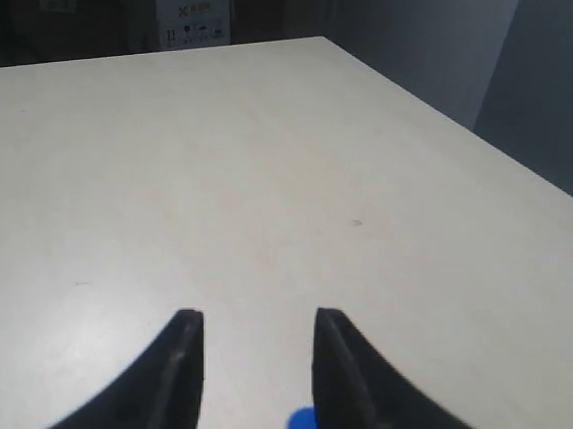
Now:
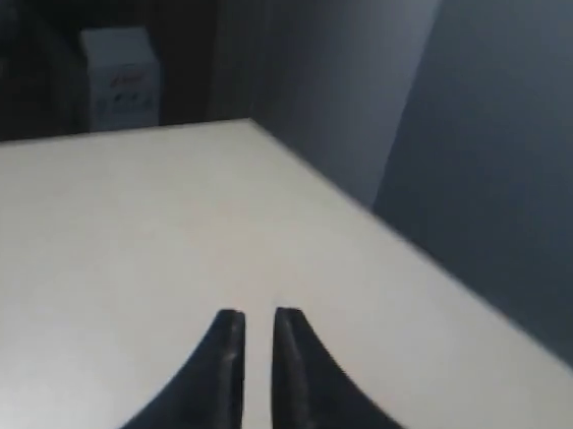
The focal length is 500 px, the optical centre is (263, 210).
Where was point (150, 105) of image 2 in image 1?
[221, 33]
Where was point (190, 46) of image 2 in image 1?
out of view
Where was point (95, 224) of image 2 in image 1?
[145, 143]
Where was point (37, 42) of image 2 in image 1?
out of view
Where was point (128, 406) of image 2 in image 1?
hidden
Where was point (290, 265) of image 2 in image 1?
[365, 193]
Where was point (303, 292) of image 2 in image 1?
[380, 223]
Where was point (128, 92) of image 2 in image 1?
[198, 20]
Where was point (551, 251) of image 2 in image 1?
out of view
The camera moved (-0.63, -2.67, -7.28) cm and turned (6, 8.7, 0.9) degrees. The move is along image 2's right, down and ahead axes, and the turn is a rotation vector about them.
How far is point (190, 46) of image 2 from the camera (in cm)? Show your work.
Same point in image 1: out of view, so can't triangulate
Depth by eye ~ 162.2 cm
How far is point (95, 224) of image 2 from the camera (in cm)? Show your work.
Same point in image 1: (145, 143)
Lens distortion: small
Without the rotation = (145, 143) rotated by (-6, -8.7, -0.9) degrees = (62, 196)
Parallax in x = 62 - 95 = -33 px
Pixels from centre = 62 - 263 = -201 px
Depth = (focal length * move right - pixels from centre * move ahead) / parallax = (500 * (-0.63) - (-201) * (-7.28)) / (-33) = (-315 - 1463.28) / (-33) = -1778.28 / (-33) = 53.9 cm
